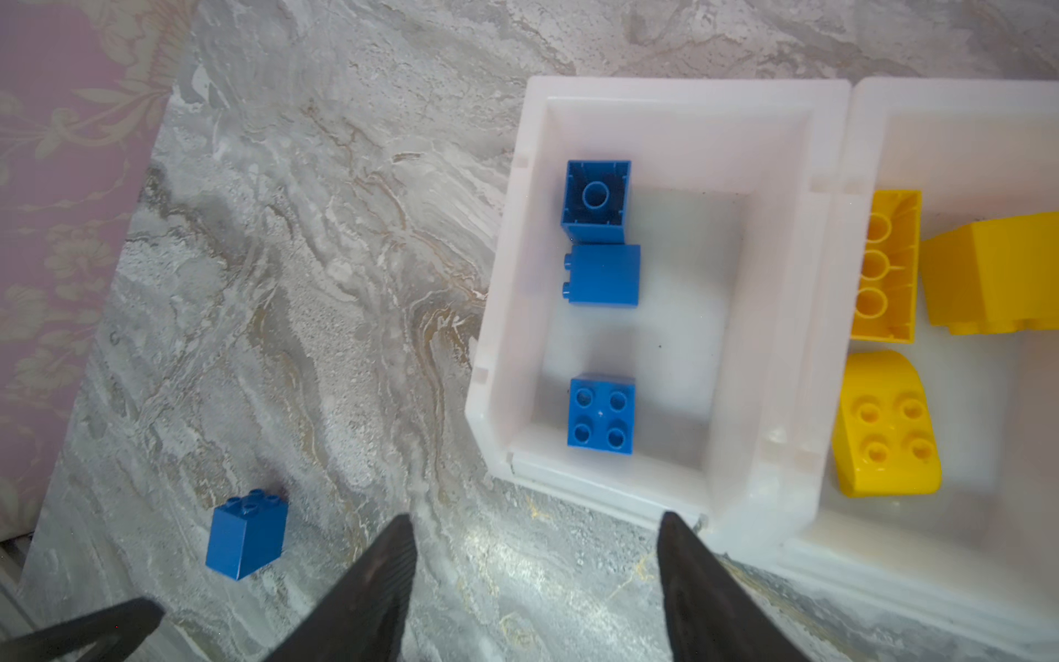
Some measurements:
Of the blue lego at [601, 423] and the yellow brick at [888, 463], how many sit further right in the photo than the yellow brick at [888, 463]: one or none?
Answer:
none
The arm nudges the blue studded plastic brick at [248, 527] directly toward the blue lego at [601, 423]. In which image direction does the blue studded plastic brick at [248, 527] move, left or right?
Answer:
right
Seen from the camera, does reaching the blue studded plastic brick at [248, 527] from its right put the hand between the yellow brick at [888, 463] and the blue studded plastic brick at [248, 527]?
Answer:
yes
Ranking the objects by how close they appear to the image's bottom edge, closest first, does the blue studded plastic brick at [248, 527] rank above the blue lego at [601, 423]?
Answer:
yes
